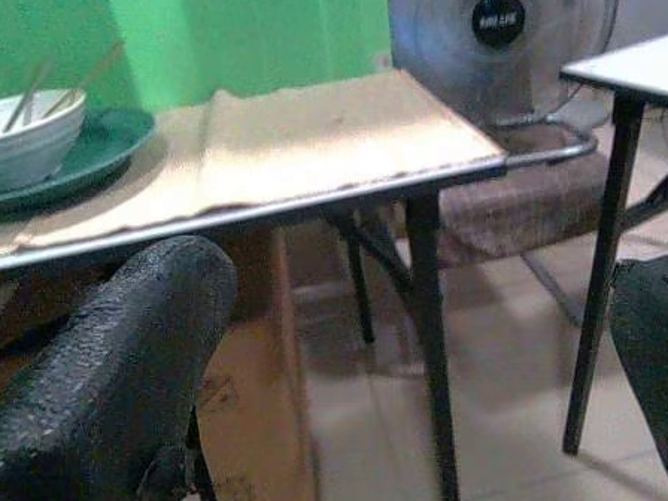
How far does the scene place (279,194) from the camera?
0.526m

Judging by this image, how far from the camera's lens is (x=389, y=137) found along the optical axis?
1.990 ft

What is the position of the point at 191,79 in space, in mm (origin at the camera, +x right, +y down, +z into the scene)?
(-178, -214, 769)

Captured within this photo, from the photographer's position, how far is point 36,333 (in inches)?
27.80

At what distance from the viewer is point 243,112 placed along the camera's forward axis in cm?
73.0

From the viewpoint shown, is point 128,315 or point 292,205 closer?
point 128,315

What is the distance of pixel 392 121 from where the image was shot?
643 millimetres

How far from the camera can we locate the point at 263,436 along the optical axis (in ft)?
2.615

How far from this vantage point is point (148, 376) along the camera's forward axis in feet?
0.239

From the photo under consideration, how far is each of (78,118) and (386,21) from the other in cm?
39.2

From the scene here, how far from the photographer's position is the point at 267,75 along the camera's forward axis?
0.779 m

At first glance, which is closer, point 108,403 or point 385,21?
point 108,403

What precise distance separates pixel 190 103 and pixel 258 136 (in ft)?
0.585

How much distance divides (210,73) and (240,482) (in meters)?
0.533

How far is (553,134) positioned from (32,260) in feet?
3.234

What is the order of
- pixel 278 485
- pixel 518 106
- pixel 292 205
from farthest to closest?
pixel 518 106 > pixel 278 485 > pixel 292 205

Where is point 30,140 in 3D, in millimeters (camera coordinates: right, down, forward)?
(-274, -100, 565)

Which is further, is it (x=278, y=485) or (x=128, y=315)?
(x=278, y=485)

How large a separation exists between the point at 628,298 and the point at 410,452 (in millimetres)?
1062

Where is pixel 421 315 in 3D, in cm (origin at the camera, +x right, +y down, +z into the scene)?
(9.5, 7.0, 66.8)

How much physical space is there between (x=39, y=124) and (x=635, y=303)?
0.576m

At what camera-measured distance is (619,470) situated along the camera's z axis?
995mm

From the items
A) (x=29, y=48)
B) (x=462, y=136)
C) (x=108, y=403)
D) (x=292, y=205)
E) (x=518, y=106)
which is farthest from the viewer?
(x=518, y=106)
